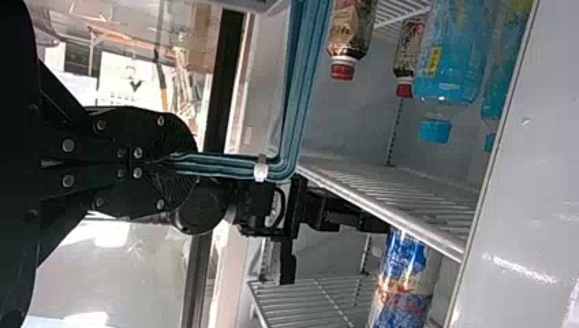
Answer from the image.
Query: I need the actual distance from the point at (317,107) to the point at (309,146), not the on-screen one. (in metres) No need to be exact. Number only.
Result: 0.09
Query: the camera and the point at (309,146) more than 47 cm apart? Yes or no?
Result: Yes
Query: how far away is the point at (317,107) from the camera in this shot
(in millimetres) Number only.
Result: 666
